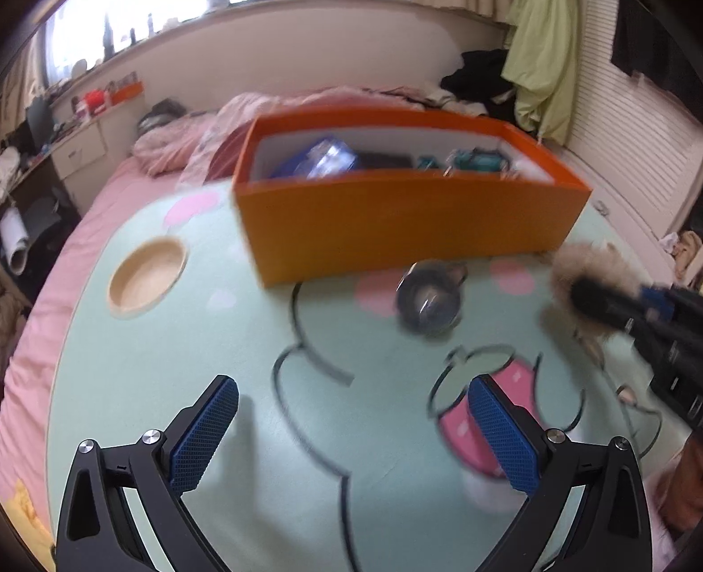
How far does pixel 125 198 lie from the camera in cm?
61.1

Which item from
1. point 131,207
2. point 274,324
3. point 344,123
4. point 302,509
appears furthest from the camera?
point 131,207

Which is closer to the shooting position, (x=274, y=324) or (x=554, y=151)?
(x=274, y=324)

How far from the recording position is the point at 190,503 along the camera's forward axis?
0.258ft

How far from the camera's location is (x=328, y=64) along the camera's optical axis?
97.9 cm

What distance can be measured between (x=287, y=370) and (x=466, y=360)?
0.090 m

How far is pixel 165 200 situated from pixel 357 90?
110.3 centimetres

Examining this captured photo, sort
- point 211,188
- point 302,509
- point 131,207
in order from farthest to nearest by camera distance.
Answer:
1. point 131,207
2. point 211,188
3. point 302,509

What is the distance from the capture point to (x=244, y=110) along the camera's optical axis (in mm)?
537

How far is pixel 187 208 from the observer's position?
8.66 inches

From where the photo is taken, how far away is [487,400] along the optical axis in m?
0.088

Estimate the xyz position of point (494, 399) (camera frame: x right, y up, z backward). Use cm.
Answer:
(5.2, -4.0, -8.4)

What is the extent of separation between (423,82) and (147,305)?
148.2 centimetres

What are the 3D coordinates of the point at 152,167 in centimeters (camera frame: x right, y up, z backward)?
(-66.0, 40.3, -67.9)

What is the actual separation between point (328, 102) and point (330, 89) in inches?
38.46

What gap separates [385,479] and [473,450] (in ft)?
0.137

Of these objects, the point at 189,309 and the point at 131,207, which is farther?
the point at 131,207

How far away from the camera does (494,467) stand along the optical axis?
9.3 cm

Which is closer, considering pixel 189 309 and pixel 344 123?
pixel 189 309

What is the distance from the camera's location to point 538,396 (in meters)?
0.114

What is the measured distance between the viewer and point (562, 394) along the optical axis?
113 mm

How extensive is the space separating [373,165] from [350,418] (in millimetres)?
176

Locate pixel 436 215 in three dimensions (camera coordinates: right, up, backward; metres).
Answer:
(0.044, 0.037, -0.136)
